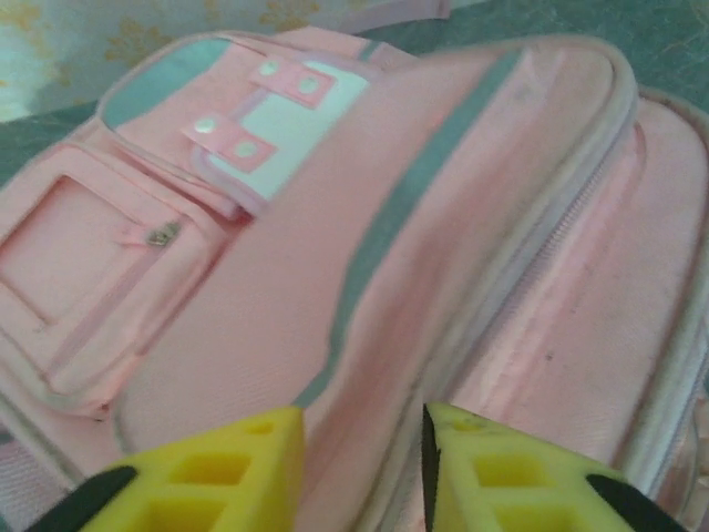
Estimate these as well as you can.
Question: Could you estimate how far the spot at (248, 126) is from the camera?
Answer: around 265 mm

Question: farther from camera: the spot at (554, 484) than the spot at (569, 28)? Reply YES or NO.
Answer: NO

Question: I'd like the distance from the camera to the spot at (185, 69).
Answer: around 291 mm

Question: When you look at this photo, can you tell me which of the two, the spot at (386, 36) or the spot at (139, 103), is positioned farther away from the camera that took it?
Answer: the spot at (386, 36)

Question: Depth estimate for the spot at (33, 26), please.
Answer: around 343 mm

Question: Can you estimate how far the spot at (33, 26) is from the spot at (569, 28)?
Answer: around 511 mm

